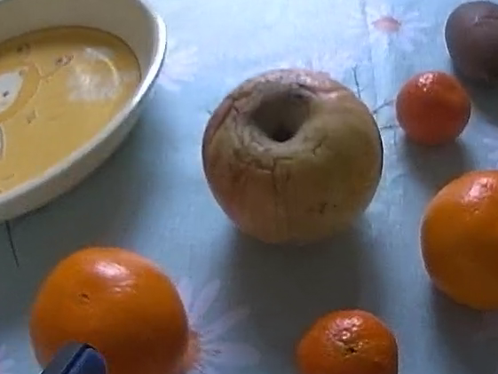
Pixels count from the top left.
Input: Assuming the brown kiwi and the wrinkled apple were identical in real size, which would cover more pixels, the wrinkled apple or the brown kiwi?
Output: The wrinkled apple
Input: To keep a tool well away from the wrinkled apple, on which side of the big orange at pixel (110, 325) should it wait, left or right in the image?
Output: Left
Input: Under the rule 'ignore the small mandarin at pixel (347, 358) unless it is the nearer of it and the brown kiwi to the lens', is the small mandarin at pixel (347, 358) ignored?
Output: No
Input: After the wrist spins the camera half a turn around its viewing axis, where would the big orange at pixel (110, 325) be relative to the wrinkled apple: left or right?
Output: Right
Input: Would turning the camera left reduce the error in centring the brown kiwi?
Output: No
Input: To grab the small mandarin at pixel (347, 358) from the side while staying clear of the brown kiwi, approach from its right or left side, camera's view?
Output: Left
